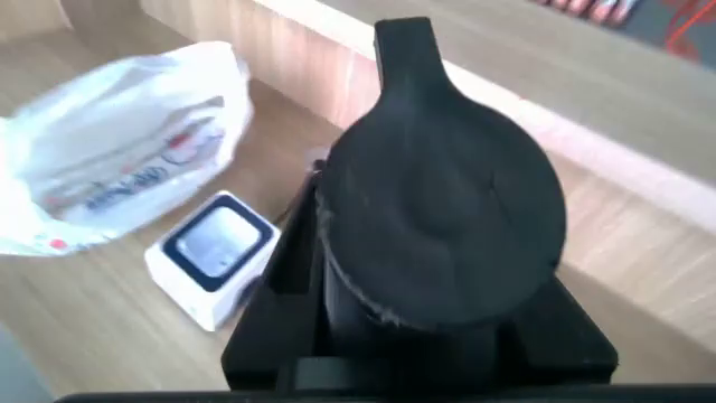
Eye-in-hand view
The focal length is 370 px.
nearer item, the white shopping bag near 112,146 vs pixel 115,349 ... pixel 115,349
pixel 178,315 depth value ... 37.2 centimeters
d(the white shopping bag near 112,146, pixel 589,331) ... 57.7 centimeters
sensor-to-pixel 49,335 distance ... 33.4 centimeters
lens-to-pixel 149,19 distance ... 71.8 centimeters
